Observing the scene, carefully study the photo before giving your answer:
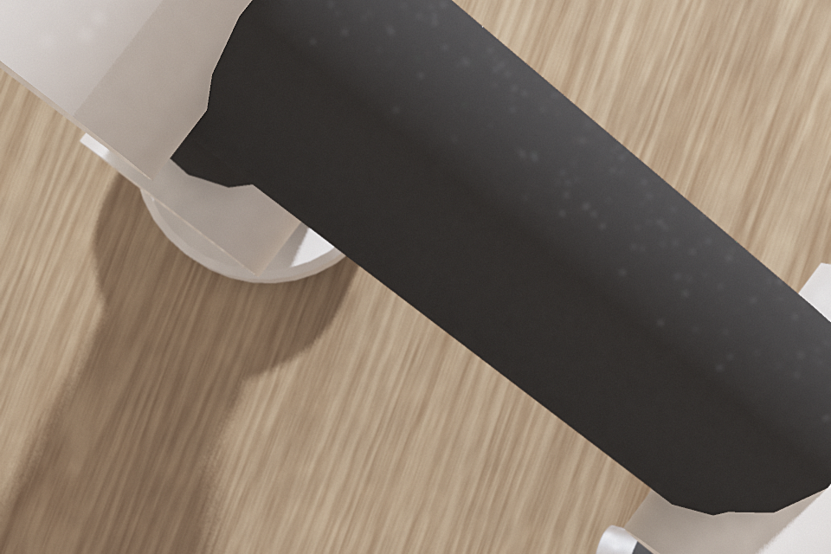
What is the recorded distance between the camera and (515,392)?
3.351 ft

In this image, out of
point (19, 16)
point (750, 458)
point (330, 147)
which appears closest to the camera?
point (19, 16)

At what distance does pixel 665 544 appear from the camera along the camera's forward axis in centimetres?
61.4

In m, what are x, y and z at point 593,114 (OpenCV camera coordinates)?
(0.087, -0.079, 1.031)

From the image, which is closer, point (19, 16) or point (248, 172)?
point (19, 16)

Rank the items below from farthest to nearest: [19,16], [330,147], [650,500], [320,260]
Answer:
[320,260], [650,500], [330,147], [19,16]

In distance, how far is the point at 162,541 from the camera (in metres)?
1.017

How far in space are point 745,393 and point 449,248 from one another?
0.318 feet

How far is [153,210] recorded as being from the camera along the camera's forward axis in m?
0.995

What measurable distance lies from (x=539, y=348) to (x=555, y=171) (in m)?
0.050

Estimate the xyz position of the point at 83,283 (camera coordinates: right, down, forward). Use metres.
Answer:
(-0.161, 0.003, 1.025)

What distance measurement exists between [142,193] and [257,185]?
0.448 meters

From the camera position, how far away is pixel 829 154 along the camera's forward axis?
1.029 meters

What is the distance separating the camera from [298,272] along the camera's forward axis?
0.994 m

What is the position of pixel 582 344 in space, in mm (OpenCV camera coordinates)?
(45, 18, 568)

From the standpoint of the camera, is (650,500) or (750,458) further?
(650,500)

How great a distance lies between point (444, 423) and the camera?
1.020 meters

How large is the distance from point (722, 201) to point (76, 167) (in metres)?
0.315

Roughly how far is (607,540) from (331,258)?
184 mm

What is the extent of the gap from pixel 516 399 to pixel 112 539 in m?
0.206

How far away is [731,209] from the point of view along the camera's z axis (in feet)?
3.371

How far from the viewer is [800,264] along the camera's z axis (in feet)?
3.365
